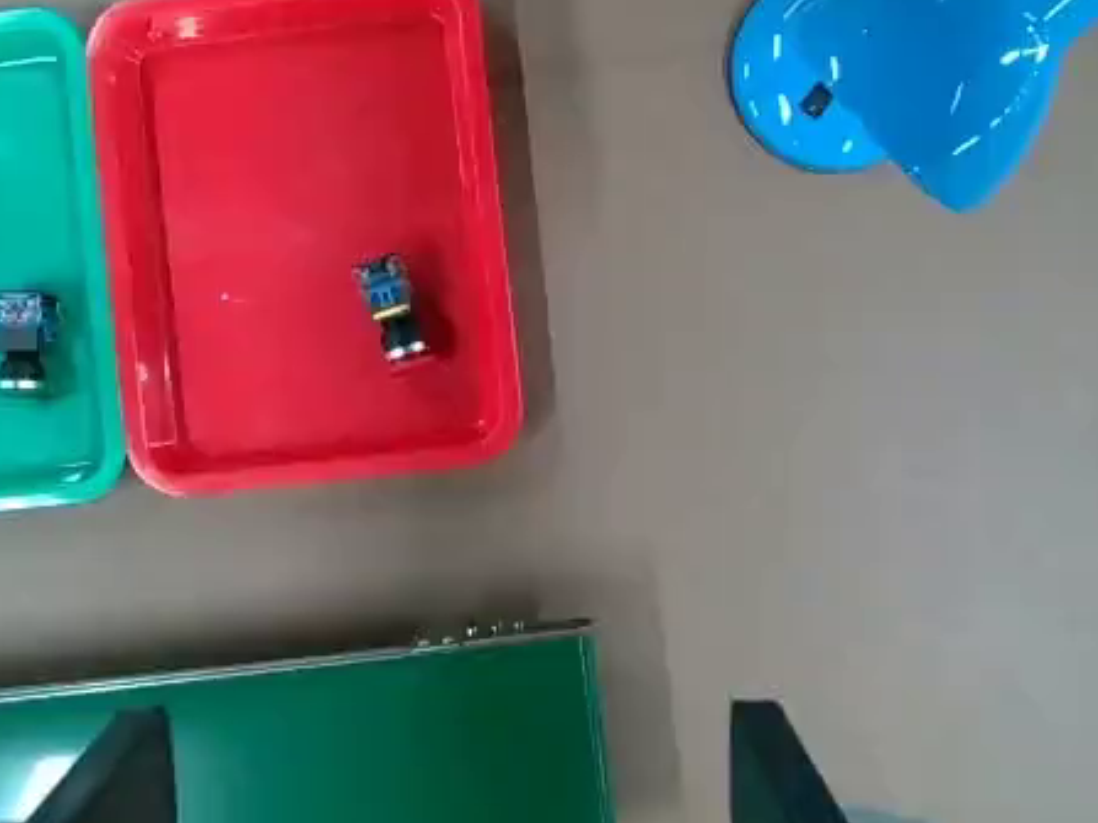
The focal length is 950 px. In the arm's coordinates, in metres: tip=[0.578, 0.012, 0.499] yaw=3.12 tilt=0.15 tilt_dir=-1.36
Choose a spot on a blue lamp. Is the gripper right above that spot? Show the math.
Blue lamp: at (915, 57)
Where the gripper would land: (527, 474)
Gap right in the picture ≈ 0.148 m
Gap up in the picture ≈ 0.174 m
Picture right, in the arm's axes = (cos(yaw), sin(yaw)) = (cos(3.12), sin(3.12)) = (-1.000, 0.022)
Picture up, in the arm's axes = (-sin(yaw), cos(yaw)) = (-0.022, -1.000)
Move = gap right × picture right + gap up × picture up = 0.148 × (-1.000, 0.022) + 0.174 × (-0.022, -1.000) = (-0.152, -0.171) m
Goal = tip + move = (0.578, 0.012) + (-0.152, -0.171) = (0.426, -0.159) m
Length of the move = √((-0.152)² + (-0.171)²) = 0.229 m
Lined up (within 0.02 m)? 0.229 ≥ 0.02, so no
